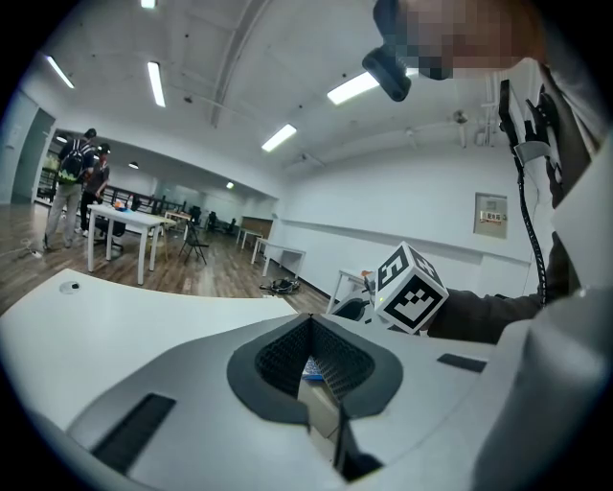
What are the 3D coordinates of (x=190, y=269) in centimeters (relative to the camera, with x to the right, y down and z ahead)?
(-194.7, 42.5, 197.2)

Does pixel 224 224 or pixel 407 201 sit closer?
pixel 407 201

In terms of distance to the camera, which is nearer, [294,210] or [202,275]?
[202,275]

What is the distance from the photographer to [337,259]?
2.79 m

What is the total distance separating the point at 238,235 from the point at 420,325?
6.42 meters

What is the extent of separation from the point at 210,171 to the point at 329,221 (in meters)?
3.38

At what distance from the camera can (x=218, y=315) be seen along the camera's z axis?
329 millimetres

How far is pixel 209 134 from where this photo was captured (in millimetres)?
2869

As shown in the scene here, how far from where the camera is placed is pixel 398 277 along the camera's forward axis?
135mm

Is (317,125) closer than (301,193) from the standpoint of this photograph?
Yes

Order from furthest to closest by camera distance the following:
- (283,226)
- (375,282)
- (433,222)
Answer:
(283,226)
(433,222)
(375,282)

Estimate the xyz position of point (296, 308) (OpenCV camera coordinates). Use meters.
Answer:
(-0.183, 0.934, 2.001)

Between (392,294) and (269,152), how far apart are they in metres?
4.73

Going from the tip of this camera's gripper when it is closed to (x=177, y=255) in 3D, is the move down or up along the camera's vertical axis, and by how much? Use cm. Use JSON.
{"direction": "down", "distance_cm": 17.3}

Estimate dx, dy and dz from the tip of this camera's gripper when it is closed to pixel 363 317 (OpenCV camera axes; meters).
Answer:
(0.068, 0.050, 0.074)

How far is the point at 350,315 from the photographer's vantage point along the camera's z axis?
0.774 ft

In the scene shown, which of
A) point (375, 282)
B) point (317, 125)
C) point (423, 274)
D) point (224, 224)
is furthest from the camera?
point (224, 224)

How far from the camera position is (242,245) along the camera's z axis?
515.4cm

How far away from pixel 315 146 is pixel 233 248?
3.99m

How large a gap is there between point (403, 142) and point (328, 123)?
55.15 inches

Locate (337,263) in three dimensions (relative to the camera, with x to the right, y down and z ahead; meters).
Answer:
(0.553, 0.373, 2.769)

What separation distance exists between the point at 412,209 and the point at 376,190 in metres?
0.72

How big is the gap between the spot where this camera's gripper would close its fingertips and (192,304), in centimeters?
40.5

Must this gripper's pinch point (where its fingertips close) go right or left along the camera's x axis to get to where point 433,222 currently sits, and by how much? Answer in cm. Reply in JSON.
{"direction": "right", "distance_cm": 164.8}

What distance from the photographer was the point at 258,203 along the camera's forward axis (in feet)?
18.48

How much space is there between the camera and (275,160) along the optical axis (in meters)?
4.16

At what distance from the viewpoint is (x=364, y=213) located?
2.42 m
